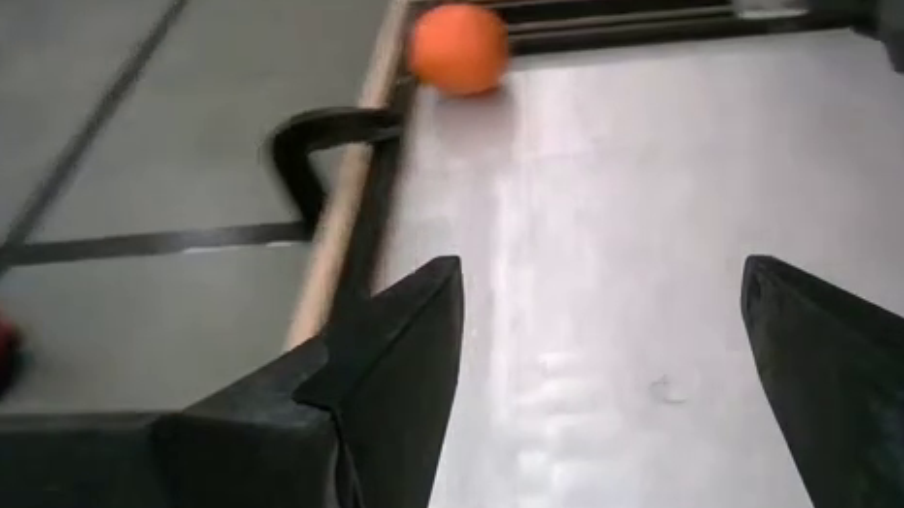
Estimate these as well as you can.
What advance is still needed to bring the fingertips level with the point at pixel (315, 142)? Answer in inches. Just the number.
=> 13.3
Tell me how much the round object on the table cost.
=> Can't tell from the photo.
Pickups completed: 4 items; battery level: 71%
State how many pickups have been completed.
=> 4 items have been picked up so far.
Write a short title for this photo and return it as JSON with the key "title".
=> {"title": "Orange Ball at the Edge of a Pale Work Surface"}
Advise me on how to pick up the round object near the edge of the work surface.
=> Grip gently around its middle; it may roll.
